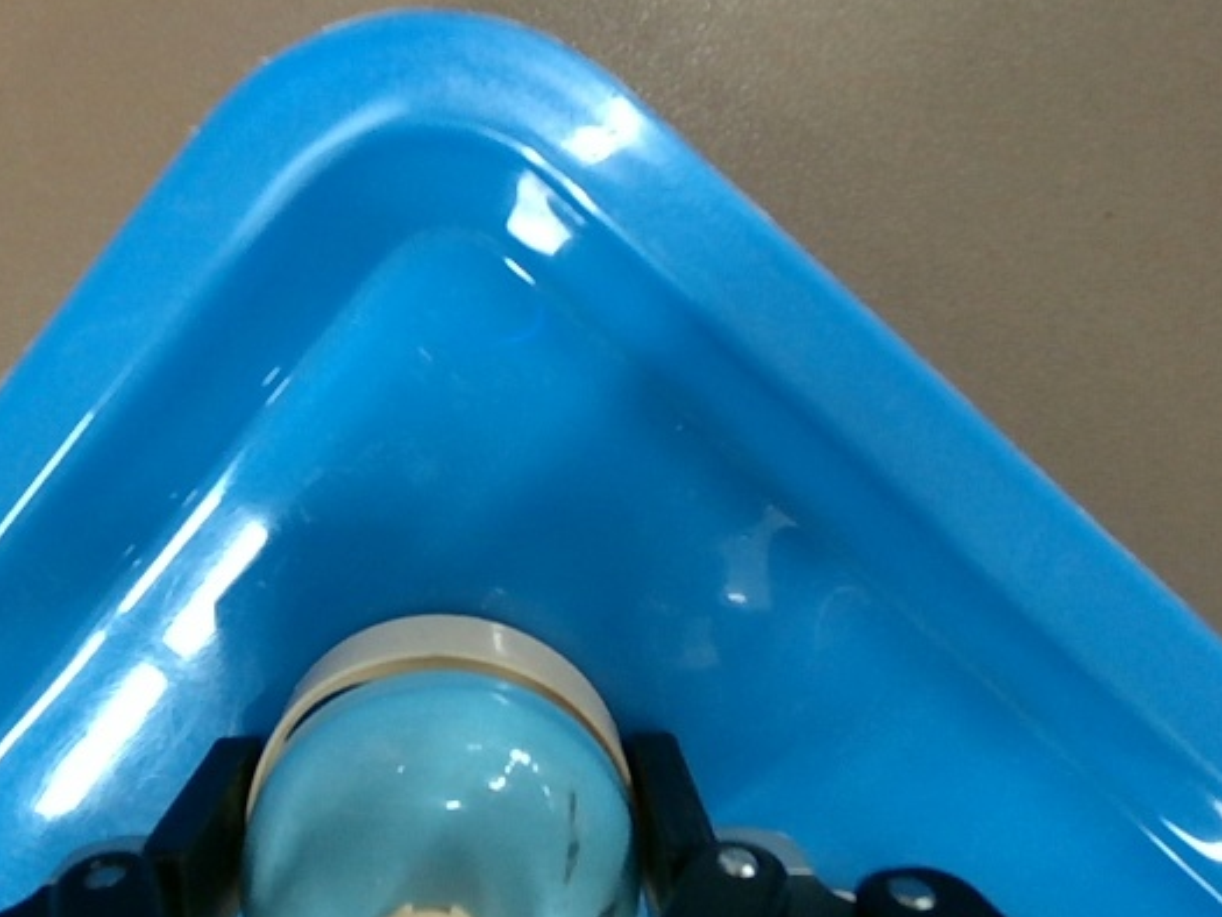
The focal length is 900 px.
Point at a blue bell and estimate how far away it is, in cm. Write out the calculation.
Position in the image: (445, 804)
Endpoints: (247, 806), (634, 806)
Apparent size = 634 − 247 = 387 px
Actual size ≈ 5.3 cm
Depth = focal length × actual size / apparent size = 900 × 5.3 / 387 = 12.3 cm
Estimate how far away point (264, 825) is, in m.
0.120
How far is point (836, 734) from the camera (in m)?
0.151
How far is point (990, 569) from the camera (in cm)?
11.7
